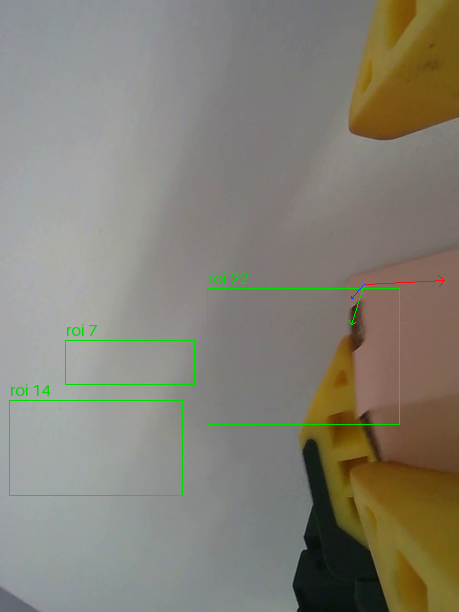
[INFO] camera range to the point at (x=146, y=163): 19 centimeters
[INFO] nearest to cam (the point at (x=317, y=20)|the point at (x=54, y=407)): the point at (x=317, y=20)
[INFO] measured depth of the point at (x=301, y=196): 17 centimeters
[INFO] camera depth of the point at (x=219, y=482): 26 centimeters
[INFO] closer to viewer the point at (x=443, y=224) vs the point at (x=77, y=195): the point at (x=443, y=224)
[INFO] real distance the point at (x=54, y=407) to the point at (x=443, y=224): 28 centimeters
